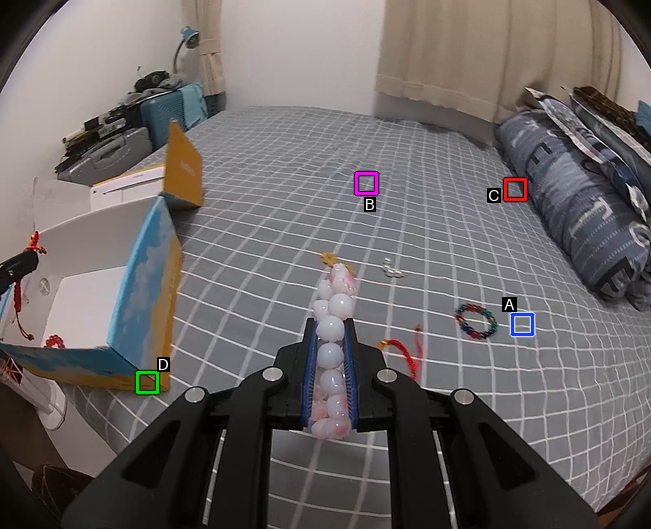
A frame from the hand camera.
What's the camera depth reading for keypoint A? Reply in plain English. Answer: 12 inches.
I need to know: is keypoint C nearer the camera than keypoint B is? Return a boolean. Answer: False
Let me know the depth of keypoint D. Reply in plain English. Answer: About 7 inches from the camera.
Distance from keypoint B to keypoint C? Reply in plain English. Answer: Approximately 23 inches.
